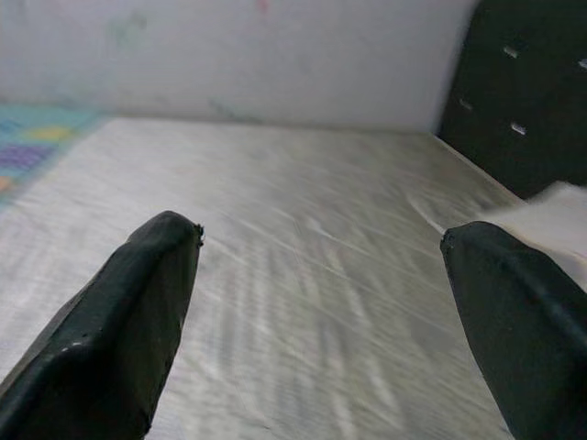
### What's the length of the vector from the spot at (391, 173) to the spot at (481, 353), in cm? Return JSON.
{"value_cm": 103.4}

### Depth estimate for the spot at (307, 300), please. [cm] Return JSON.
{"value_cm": 60.3}

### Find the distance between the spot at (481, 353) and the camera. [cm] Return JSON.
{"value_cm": 8.7}

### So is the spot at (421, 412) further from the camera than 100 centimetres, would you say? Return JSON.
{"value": false}

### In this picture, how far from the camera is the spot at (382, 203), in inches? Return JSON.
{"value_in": 36.4}

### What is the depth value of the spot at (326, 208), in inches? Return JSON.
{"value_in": 34.2}

